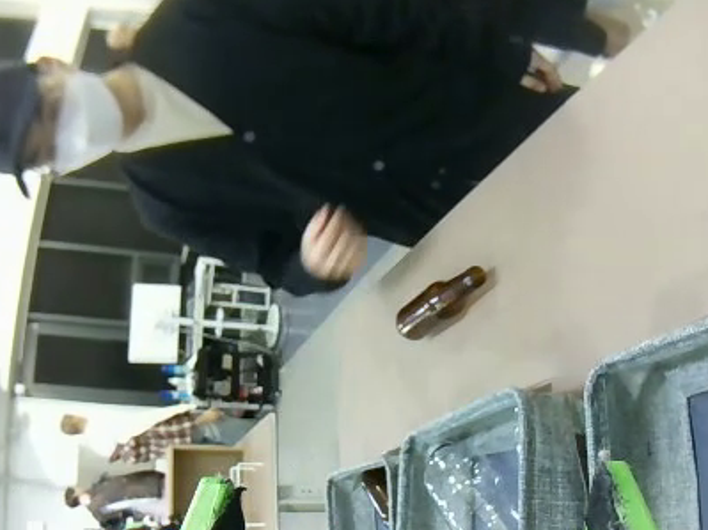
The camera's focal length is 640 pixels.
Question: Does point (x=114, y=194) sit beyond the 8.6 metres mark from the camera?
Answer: No

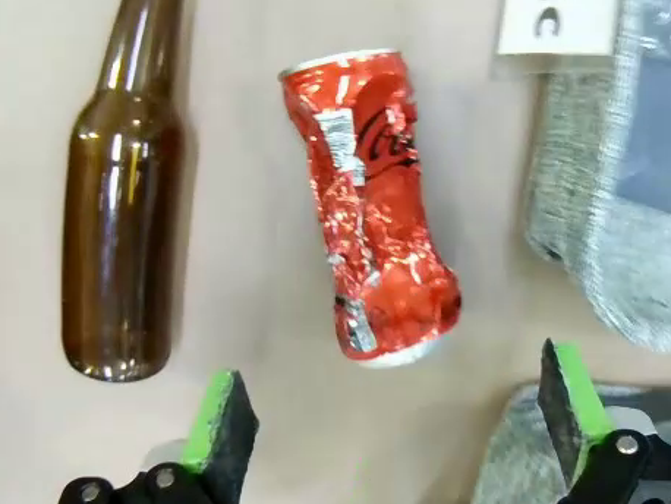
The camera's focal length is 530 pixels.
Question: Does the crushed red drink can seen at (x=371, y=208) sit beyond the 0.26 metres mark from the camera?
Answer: No

